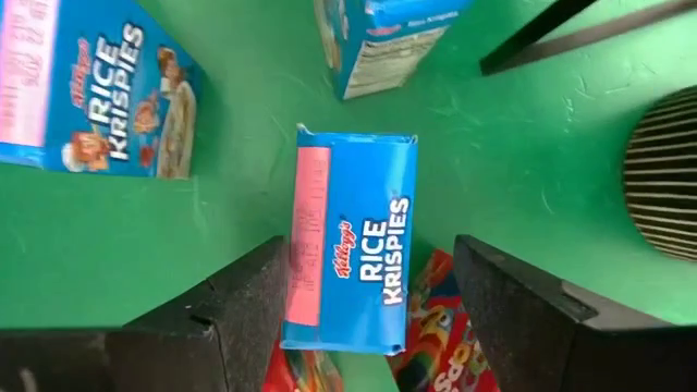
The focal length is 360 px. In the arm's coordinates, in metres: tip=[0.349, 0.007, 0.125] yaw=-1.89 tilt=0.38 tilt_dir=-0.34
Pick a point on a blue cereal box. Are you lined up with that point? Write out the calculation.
Blue cereal box: pixel (351, 242)
Where the gripper would land: (379, 256)
Error right in the picture: about -0.009 m
Error up in the picture: about 0.004 m
Picture right, in the arm's axes = (cos(yaw), sin(yaw)) = (cos(-1.89), sin(-1.89)) = (-0.314, -0.949)
Picture up, in the arm's axes = (-sin(yaw), cos(yaw)) = (0.949, -0.314)
Move = error right * picture right + error up * picture up = -0.009 * (-0.314, -0.949) + 0.004 * (0.949, -0.314) = (0.007, 0.007) m
Goal = tip + move = (0.349, 0.007) + (0.007, 0.007) = (0.356, 0.014) m
Length of the move = sqrt(0.007^2 + 0.007^2) = 0.010 m
Lined up (within 0.02 m)? 0.010 < 0.02, so yes
